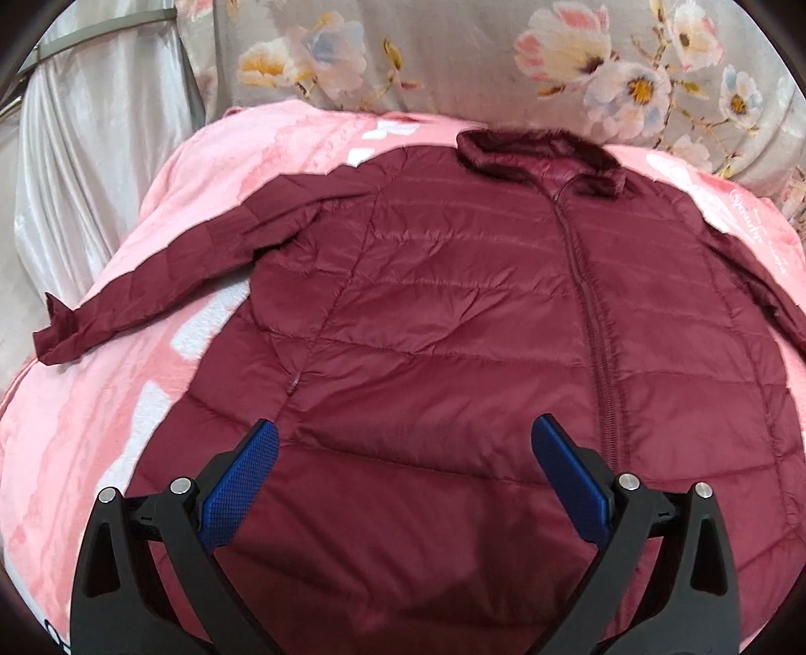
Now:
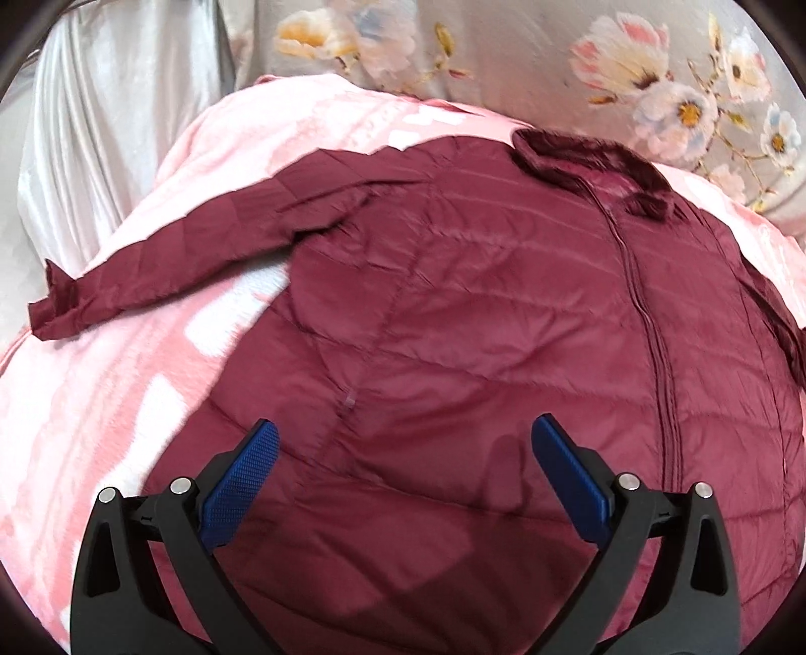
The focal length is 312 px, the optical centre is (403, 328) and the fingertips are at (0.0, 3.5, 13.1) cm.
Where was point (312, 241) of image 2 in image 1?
[270, 256]
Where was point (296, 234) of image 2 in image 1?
[256, 251]
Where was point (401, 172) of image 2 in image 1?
[351, 187]
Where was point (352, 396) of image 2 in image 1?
[297, 377]
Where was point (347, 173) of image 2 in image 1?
[302, 193]
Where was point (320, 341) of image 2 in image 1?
[274, 337]
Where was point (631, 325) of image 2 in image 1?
[563, 295]
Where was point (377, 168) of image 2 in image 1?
[330, 186]
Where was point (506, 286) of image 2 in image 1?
[436, 274]
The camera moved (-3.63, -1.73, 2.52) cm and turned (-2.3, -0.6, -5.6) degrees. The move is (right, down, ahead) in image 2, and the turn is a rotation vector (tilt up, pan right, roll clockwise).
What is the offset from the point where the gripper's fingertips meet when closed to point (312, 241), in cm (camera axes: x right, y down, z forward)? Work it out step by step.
Same point in image 1: (270, 256)
Lens distortion: too large to triangulate
Depth ≈ 20.9 cm
Right of the camera ≈ -6.4 cm
Down from the camera ≈ -6.2 cm
Offset = (right, down, depth) − fingertips = (-6.4, -6.2, 20.9) − (0.0, 3.5, 13.1) = (-6.4, -9.7, 7.8) cm
Between the fingers? no
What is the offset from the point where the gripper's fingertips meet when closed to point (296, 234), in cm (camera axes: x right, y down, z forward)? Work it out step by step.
Same point in image 1: (256, 251)
Lens distortion: too large to triangulate
Depth ≈ 21.5 cm
Right of the camera ≈ -7.9 cm
Down from the camera ≈ -7.0 cm
Offset = (right, down, depth) − fingertips = (-7.9, -7.0, 21.5) − (0.0, 3.5, 13.1) = (-7.9, -10.5, 8.4) cm
Between the fingers? no
